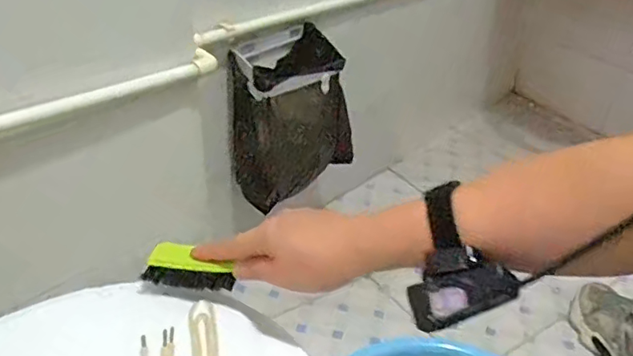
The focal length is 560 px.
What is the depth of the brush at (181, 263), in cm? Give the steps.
Edge pixels: (146, 266), (236, 279)
Physical span parallel to the image plane ≈ 8.4 cm
Span in the image = √((236 − 146)² + (279 − 266)²) = 91 px
Depth = focal length × physical span / span in the image = 560 × 8.4 / 91 = 51.7 cm
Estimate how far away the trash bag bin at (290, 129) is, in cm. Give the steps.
Edge pixels: (281, 30), (294, 195)
Physical span parallel to the image plane ≈ 30.8 cm
Span in the image = √((294 − 281)² + (195 − 30)²) = 166 px
Depth = focal length × physical span / span in the image = 560 × 30.8 / 166 = 103.9 cm
